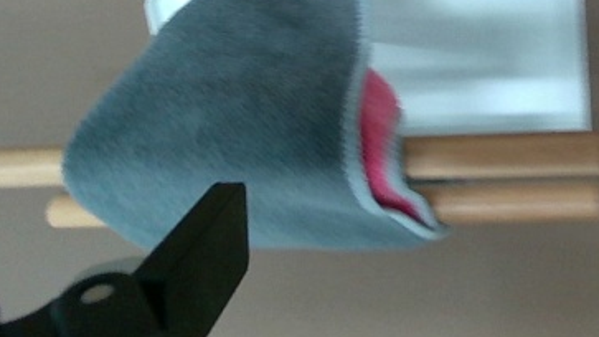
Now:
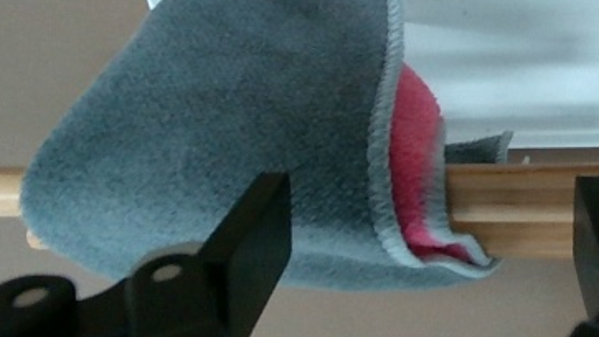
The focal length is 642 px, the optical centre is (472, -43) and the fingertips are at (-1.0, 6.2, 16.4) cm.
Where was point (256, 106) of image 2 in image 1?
[255, 91]
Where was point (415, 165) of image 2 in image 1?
[380, 132]
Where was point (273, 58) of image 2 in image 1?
[267, 57]
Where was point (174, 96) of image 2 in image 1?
[187, 85]
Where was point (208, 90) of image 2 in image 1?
[215, 80]
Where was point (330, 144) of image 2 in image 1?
[313, 115]
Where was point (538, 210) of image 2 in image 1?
[473, 167]
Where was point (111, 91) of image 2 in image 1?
[135, 82]
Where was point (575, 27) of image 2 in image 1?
[515, 43]
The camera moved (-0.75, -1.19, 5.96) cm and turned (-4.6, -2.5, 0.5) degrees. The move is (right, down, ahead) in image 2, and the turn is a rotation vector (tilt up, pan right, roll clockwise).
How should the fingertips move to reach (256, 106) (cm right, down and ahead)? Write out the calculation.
Same point in image 1: (255, 91)
Lens distortion: small
Corrected for the turn = (255, 91) rotated by (4.6, 2.5, -0.5) degrees = (289, 38)
Disparity in y = 38 − 106 = -68 px
Pixels from centre = 38 − (-43) = 81 px
Depth = (focal length × move down − pixels from centre × move ahead) ÷ disparity = (642 × (-1.19) − 81 × 5.96) ÷ (-68) = (-763.98 − 482.76) ÷ (-68) = -1246.74 ÷ (-68) = 18.3 cm
Right of the camera = (x − centre x) × depth ÷ focal length = (256 − 472) × 18.3 ÷ 642 = -6.2 cm
Down from the camera = (y − centre y) × depth ÷ focal length = (106 − (-43)) × 18.3 ÷ 642 = 4.2 cm
Offset = (right, down, depth) − fingertips = (-6.2, 4.2, 18.3) − (-1.0, 6.2, 16.4) = (-5.2, -2.0, 1.9) cm
If I closed now, would that point be between the fingertips? no
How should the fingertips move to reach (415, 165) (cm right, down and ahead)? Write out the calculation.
Same point in image 1: (380, 132)
Lens distortion: small
Corrected for the turn = (380, 132) rotated by (4.6, 2.5, -0.5) degrees = (411, 78)
Disparity in y = 78 − 165 = -87 px
Pixels from centre = 78 − (-43) = 121 px
Depth = (focal length × move down − pixels from centre × move ahead) ÷ disparity = (642 × (-1.19) − 121 × 5.96) ÷ (-87) = (-763.98 − 721.16) ÷ (-87) = -1485.14 ÷ (-87) = 17.1 cm
Right of the camera = (x − centre x) × depth ÷ focal length = (415 − 472) × 17.1 ÷ 642 = -1.5 cm
Down from the camera = (y − centre y) × depth ÷ focal length = (165 − (-43)) × 17.1 ÷ 642 = 5.5 cm
Offset = (right, down, depth) − fingertips = (-1.5, 5.5, 17.1) − (-1.0, 6.2, 16.4) = (-0.5, -0.7, 0.7) cm
If I closed now, would that point be between the fingertips? maybe
